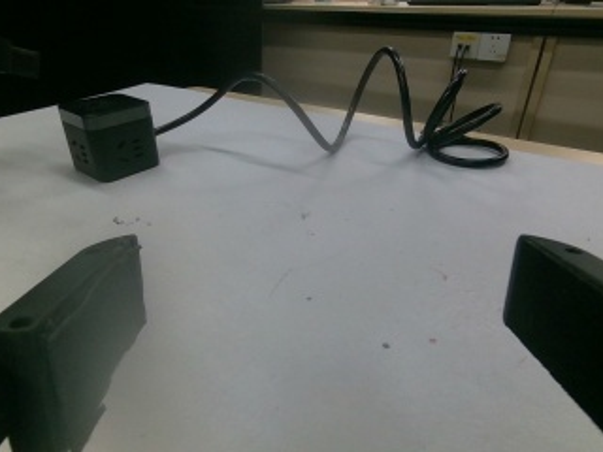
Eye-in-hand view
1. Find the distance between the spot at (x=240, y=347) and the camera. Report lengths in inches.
7.3 inches
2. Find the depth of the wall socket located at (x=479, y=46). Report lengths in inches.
52.8 inches
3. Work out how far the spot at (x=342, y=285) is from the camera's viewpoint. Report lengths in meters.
0.223 meters
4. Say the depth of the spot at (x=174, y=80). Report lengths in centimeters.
119.0 centimeters
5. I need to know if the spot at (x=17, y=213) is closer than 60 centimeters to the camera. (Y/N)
Y
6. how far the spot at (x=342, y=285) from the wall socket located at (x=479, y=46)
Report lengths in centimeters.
139.2 centimeters
